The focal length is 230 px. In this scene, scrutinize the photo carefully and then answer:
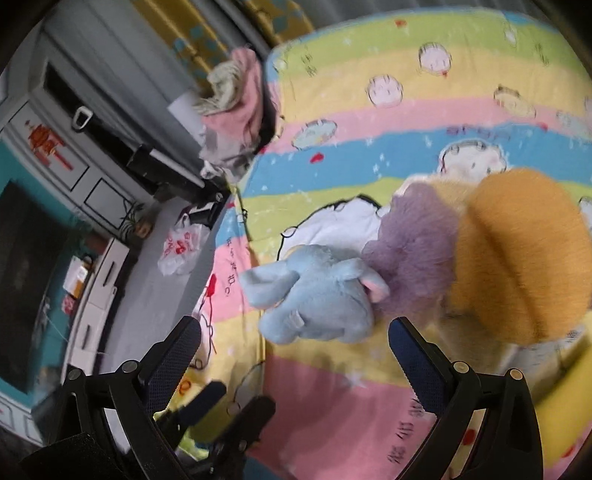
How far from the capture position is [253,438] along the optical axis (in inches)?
3.67

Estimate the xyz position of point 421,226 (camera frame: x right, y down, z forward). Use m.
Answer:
(0.091, -0.011, 0.149)

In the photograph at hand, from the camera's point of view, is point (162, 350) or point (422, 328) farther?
point (422, 328)

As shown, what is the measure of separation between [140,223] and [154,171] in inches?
40.28

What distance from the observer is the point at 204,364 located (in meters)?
0.243

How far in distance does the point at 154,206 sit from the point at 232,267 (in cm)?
211.8

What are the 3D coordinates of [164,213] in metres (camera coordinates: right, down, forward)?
(-1.207, -0.255, 1.873)

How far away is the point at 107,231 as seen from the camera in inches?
60.57

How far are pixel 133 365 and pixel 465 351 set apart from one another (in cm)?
18.7

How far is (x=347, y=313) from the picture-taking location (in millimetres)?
149

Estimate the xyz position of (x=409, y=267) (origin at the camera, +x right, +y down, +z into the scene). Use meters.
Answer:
(0.083, 0.019, 0.154)

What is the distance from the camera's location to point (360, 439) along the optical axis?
0.129 metres

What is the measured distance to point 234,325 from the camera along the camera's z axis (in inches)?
10.14

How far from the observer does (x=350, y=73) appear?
0.385m

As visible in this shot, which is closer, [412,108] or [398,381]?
[398,381]

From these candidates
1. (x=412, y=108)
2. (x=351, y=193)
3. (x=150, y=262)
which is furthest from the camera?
(x=150, y=262)

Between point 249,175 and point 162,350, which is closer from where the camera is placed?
point 162,350

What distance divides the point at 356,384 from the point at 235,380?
4.68 inches

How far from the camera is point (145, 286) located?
136.7cm

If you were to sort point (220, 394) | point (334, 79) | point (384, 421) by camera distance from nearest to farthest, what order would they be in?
point (384, 421) → point (220, 394) → point (334, 79)

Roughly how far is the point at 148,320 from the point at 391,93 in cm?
157.4

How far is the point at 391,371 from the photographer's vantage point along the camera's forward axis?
0.520 ft

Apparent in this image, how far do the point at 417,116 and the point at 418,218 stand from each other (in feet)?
0.951
